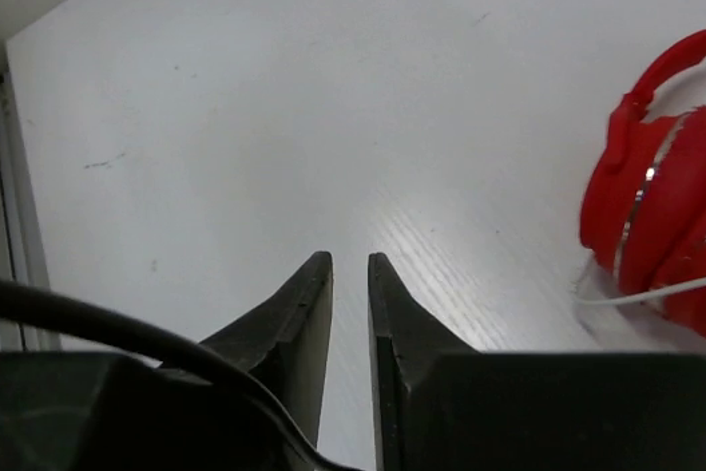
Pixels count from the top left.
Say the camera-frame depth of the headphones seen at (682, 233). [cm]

20.9 centimeters

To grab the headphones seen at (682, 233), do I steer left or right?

Right

